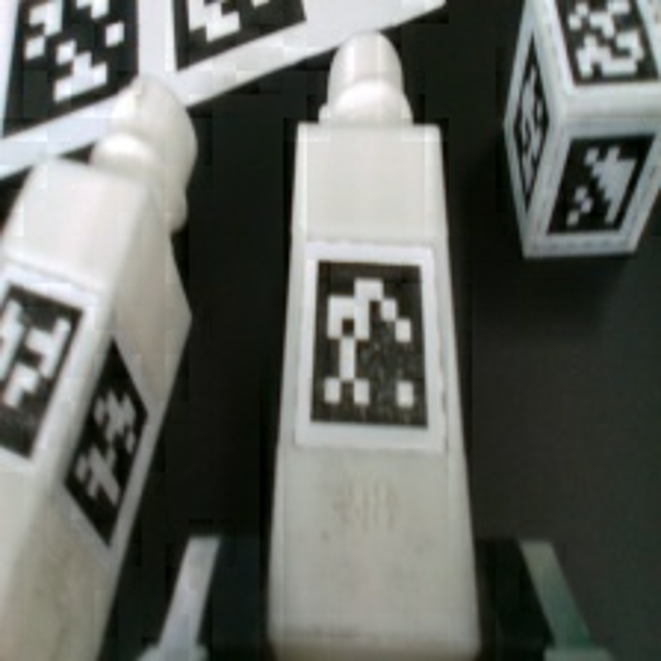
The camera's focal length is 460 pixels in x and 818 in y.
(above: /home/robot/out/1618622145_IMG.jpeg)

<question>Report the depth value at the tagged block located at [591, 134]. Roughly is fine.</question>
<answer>about 0.11 meters</answer>
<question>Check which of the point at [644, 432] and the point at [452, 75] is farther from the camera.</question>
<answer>the point at [452, 75]</answer>
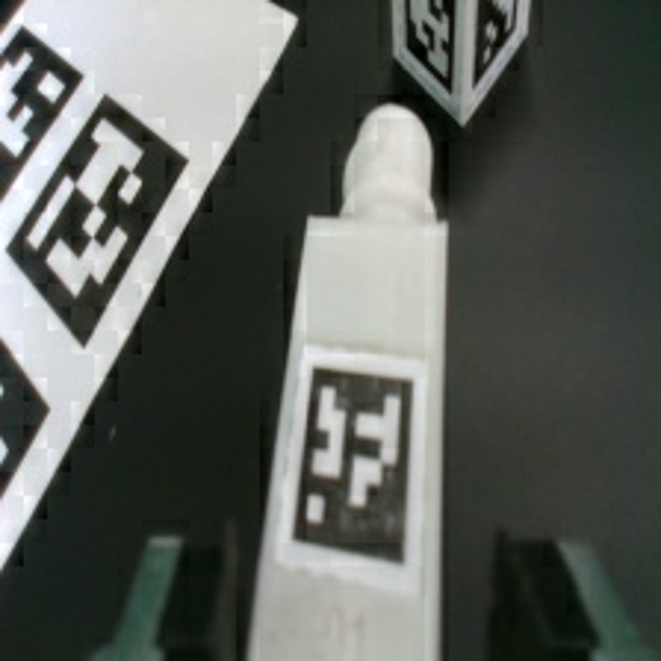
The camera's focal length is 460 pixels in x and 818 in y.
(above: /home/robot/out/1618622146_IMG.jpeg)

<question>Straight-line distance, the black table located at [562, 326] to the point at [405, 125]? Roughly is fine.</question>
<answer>about 0.05 meters</answer>
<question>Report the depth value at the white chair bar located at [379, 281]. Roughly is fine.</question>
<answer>about 0.09 meters</answer>
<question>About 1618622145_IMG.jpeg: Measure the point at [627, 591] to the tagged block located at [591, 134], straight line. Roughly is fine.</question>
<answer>about 0.06 meters</answer>
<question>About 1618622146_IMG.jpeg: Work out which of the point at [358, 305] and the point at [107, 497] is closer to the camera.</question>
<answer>the point at [358, 305]</answer>
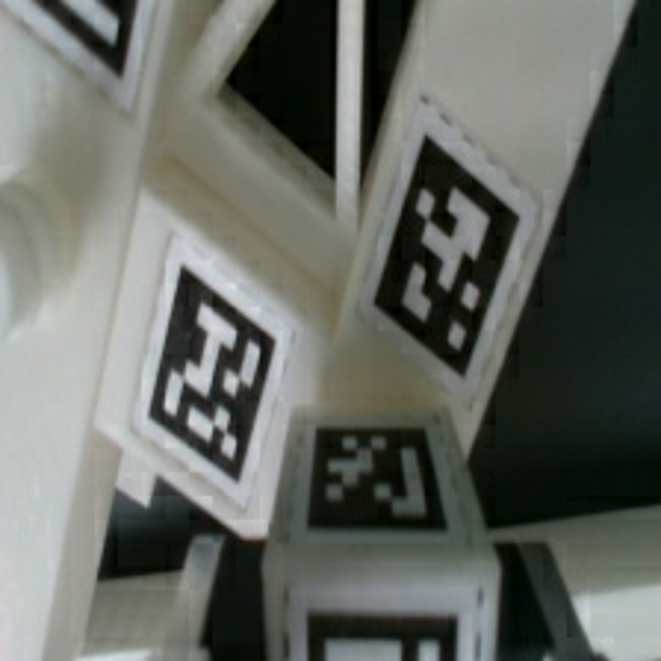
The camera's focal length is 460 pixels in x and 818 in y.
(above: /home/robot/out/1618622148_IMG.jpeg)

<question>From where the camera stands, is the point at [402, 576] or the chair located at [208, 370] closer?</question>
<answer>the point at [402, 576]</answer>
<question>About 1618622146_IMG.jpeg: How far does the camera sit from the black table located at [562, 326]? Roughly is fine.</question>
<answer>about 0.12 meters</answer>
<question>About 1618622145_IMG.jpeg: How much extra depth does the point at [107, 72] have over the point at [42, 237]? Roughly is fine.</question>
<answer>about 0.06 meters</answer>
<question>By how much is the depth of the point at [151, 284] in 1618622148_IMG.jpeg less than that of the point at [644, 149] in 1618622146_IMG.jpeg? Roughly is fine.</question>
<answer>0.04 meters</answer>
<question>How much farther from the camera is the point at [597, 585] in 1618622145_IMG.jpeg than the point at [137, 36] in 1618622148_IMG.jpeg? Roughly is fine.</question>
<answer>0.02 meters</answer>
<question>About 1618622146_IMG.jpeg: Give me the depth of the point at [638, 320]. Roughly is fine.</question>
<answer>about 0.11 meters</answer>
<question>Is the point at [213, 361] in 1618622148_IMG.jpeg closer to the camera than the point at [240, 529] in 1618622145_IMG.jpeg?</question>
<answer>yes</answer>
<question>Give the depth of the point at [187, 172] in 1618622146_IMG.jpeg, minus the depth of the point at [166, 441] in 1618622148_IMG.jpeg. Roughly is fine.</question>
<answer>0.06 meters</answer>
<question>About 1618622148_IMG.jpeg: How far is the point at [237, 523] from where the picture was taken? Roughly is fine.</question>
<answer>about 0.10 meters</answer>
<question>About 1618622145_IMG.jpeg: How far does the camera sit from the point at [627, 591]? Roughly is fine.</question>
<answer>about 0.10 meters</answer>
